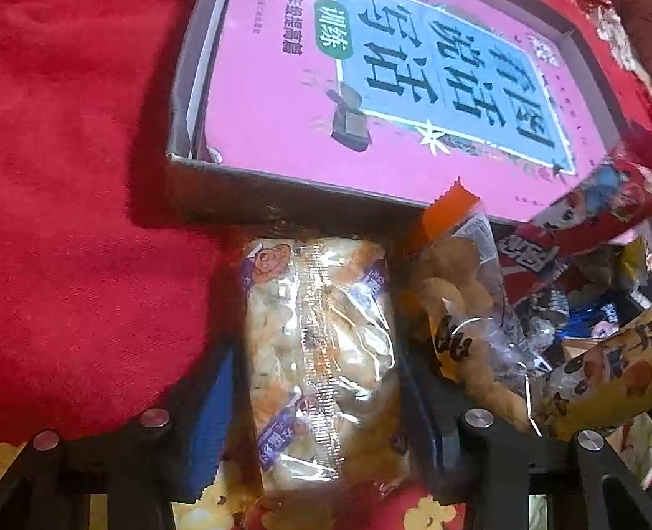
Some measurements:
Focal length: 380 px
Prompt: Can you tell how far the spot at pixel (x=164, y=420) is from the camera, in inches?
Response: Somewhere near 3 in.

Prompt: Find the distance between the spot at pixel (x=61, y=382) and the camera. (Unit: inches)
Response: 4 in from the camera.

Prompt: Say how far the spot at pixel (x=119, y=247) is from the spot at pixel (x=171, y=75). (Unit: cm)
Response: That's roughly 8 cm.

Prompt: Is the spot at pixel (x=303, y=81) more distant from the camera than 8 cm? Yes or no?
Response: Yes.

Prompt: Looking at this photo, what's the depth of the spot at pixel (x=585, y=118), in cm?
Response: About 24 cm.

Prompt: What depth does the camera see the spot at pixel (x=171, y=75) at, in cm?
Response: Approximately 14 cm.

